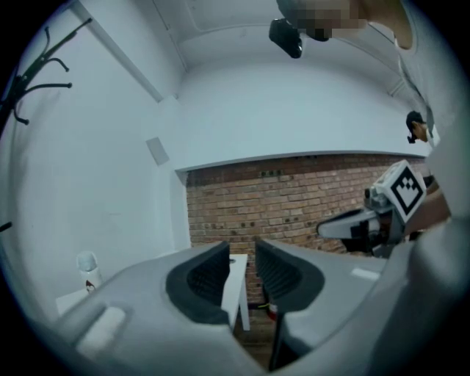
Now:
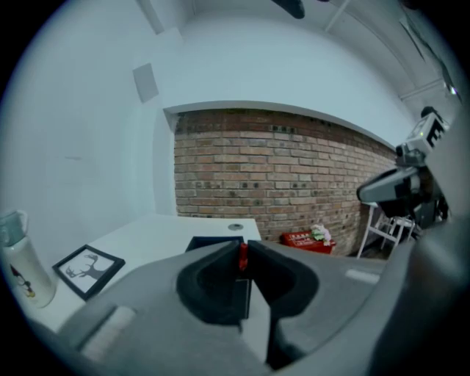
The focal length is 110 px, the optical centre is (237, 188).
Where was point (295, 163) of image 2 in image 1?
[285, 200]
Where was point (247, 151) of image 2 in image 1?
[242, 197]
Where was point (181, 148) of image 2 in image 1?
[192, 198]
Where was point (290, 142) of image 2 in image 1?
[278, 183]
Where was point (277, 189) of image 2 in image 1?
[271, 225]
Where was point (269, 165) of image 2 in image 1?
[261, 206]
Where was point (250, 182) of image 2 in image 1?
[247, 222]
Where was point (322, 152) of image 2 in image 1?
[310, 185]
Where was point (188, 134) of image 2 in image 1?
[196, 186]
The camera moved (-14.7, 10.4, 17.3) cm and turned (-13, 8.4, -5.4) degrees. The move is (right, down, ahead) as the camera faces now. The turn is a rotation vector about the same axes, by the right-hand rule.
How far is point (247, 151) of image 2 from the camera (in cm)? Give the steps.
Same point in image 1: (242, 197)
Lens distortion: small
Corrected for the turn = (242, 197) rotated by (13, -8.4, 5.4) degrees = (226, 172)
Shift in x = 226 - 247 = -21 px
Pixels from centre = 226 - 237 = -11 px
Depth = (focal length * move right - pixels from centre * move ahead) / shift = (110 * (-14.7) - (-11) * 17.3) / (-21) = (-1617 - (-190.3)) / (-21) = -1426.7 / (-21) = 67.9 cm
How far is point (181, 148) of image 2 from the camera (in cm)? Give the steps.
Same point in image 1: (192, 198)
Lens distortion: too large to triangulate
Depth: about 65.0 cm
